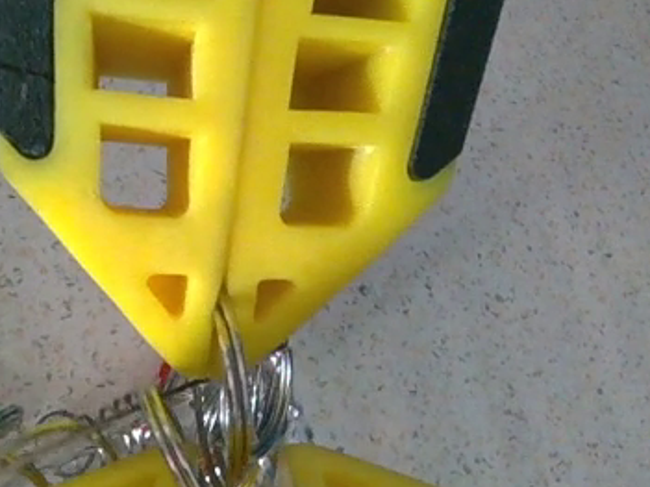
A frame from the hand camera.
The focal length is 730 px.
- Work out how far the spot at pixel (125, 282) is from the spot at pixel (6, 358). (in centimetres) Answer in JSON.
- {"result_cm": 18.9}
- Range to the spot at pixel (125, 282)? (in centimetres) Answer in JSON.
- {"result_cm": 7.9}
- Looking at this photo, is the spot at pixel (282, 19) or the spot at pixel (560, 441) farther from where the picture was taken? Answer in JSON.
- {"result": "spot at pixel (560, 441)"}
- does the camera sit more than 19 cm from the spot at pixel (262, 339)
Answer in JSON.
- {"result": false}
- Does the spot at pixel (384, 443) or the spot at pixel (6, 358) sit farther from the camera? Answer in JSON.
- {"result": "spot at pixel (384, 443)"}
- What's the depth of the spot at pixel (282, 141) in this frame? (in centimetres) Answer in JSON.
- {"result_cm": 7.8}
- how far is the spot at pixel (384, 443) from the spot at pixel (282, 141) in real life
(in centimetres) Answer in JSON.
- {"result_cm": 23.8}
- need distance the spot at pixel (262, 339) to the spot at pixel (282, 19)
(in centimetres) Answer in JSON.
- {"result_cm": 3.8}
